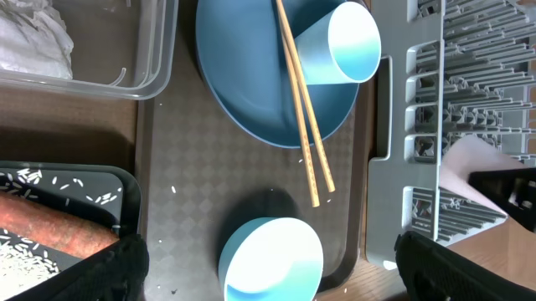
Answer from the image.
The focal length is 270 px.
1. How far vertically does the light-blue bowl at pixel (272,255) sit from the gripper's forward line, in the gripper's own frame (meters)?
Down by 0.180 metres.
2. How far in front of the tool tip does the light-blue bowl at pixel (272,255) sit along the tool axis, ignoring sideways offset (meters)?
0.163 metres.
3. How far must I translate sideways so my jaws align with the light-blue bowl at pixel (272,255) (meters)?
Right by 0.004 metres.
